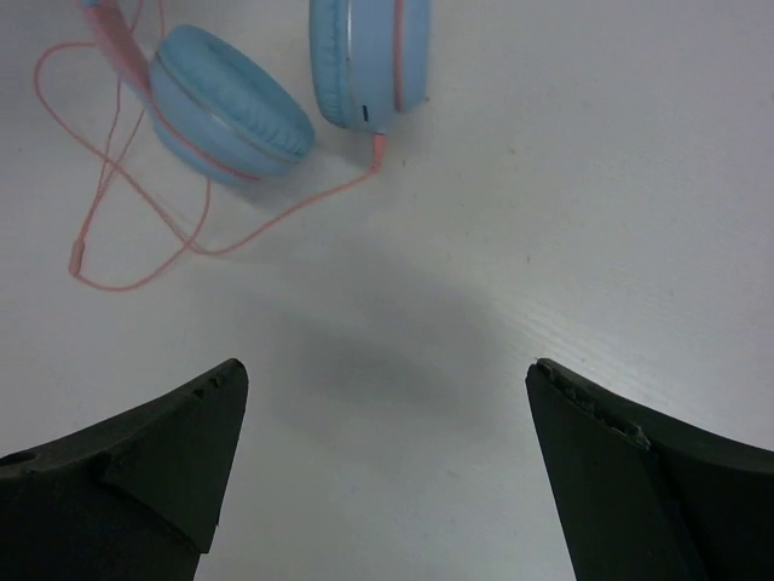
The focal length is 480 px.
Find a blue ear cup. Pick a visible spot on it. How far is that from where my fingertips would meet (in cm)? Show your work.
Where the fingertips would meet: at (381, 372), depth: about 14.9 cm
Blue ear cup: at (219, 99), depth: about 23.4 cm
Forward = object depth - fingertip depth = 23.4 - 14.9 = 8.5 cm
Right of the fingertips: about -8.1 cm
Down from the fingertips: about -12.1 cm
Total distance = sqrt(forward^2 + right^2 + down^2) = sqrt(8.5^2 + (-8.1)^2 + (-12.1)^2) = 16.9 cm
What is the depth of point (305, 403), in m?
0.331
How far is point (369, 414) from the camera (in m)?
0.323
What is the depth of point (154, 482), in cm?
9.1
